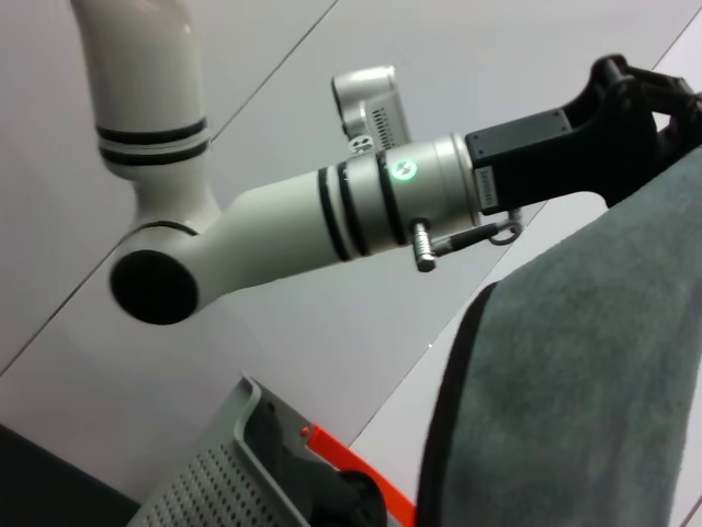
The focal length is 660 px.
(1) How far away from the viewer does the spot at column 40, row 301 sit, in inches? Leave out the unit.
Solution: 26.0
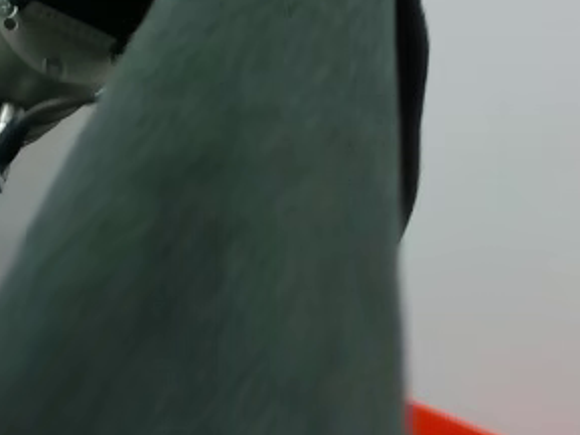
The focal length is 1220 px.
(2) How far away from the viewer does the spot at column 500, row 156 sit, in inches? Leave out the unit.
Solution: 33.3
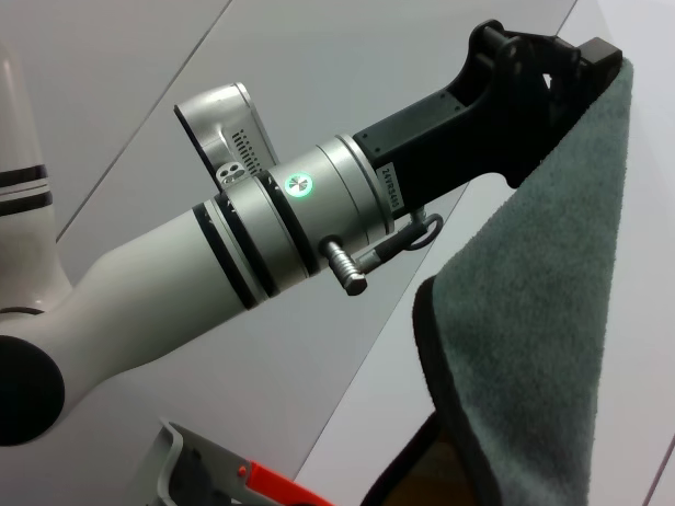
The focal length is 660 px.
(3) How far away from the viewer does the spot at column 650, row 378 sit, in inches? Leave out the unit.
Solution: 24.2
